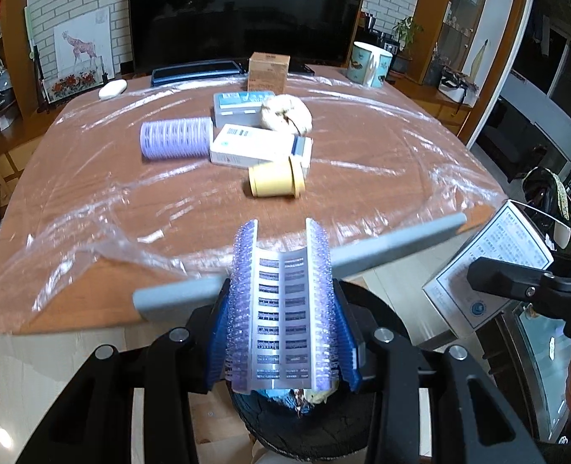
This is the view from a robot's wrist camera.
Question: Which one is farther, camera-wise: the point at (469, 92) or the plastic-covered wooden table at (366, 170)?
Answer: the point at (469, 92)

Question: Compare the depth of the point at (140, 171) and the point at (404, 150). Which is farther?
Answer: the point at (404, 150)

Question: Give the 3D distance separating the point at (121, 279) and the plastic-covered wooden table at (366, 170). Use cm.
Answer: 25.1 centimetres

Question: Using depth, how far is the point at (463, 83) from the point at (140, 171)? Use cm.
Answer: 234.3 centimetres

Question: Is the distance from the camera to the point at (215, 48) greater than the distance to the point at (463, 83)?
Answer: nope

